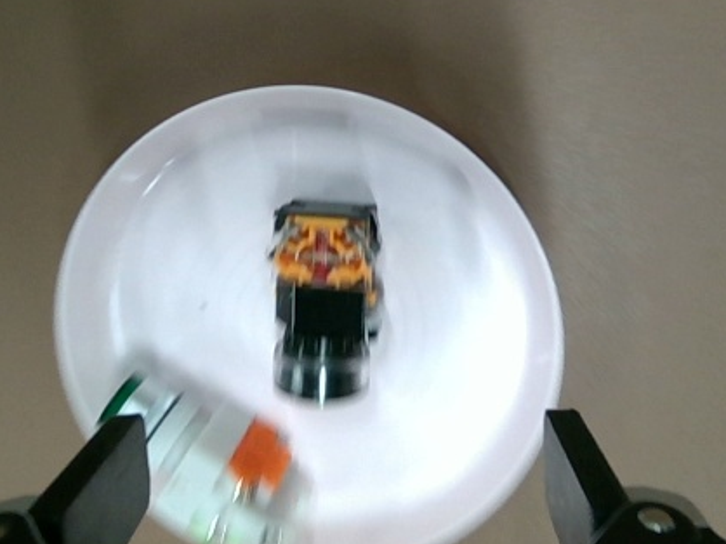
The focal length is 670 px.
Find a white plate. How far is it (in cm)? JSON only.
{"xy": [414, 461], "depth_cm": 25.9}
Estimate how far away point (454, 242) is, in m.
0.24
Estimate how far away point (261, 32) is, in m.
0.24
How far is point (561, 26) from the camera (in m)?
0.23
